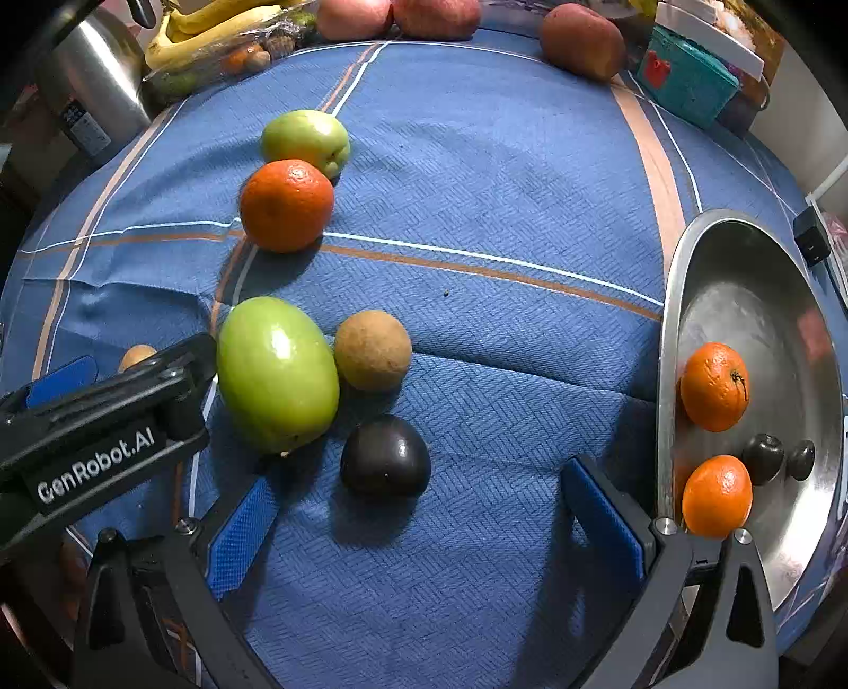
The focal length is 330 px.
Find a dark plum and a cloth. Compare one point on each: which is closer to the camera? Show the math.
Dark plum: at (385, 456), depth ≈ 9.0 cm
Cloth: at (477, 185), depth ≈ 13.1 cm
Comparison: 9.0 < 13.1
Closer to the camera: dark plum
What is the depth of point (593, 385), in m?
0.110
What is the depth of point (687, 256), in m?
0.090
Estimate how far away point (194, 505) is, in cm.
10.3
